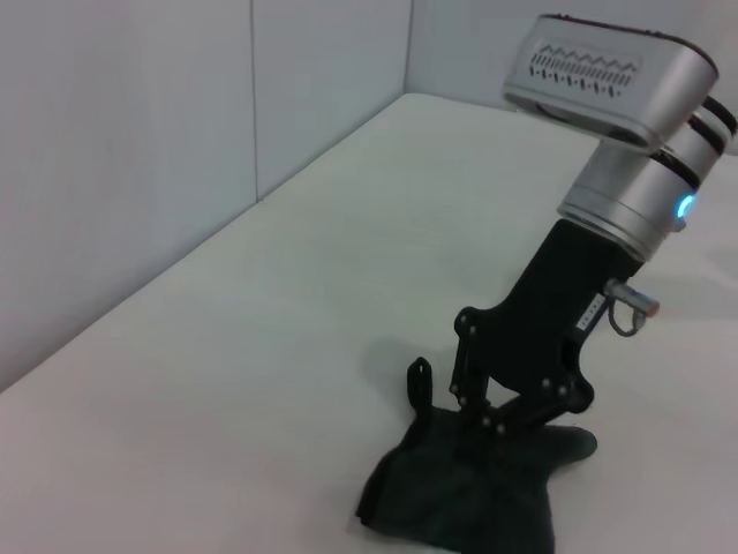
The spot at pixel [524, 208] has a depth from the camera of 28.4 inches.
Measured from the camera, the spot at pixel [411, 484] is 15.7 inches away.
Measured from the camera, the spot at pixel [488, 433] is 16.0 inches away.
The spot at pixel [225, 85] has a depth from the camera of 23.4 inches.
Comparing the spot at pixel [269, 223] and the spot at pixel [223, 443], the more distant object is the spot at pixel [269, 223].
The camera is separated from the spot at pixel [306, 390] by 18.8 inches.
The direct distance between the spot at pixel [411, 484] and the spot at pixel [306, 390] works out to 4.4 inches.
